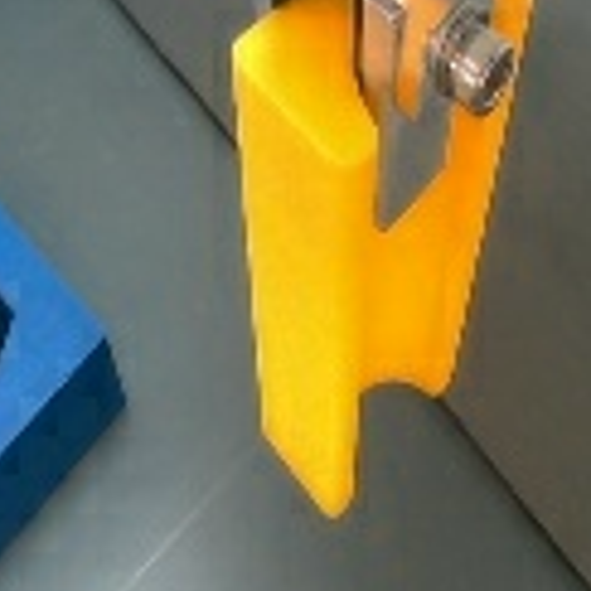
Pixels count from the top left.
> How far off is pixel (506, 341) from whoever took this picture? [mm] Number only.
340
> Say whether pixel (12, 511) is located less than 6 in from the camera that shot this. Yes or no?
No
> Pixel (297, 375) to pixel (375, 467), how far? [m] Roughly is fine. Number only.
0.19
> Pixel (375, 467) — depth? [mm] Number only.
354
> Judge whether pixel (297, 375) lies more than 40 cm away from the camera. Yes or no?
No
